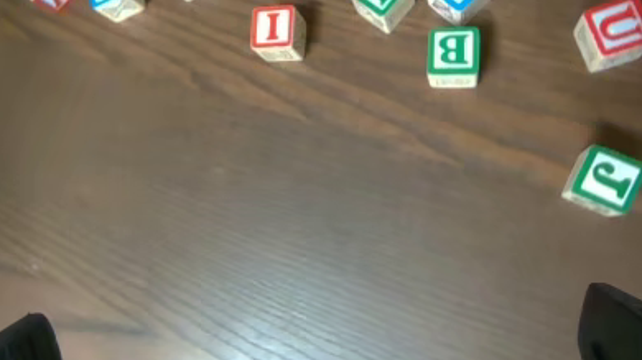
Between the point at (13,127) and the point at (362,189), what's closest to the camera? the point at (362,189)
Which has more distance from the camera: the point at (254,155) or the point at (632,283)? the point at (254,155)
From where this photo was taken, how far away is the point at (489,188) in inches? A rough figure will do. approximately 13 inches
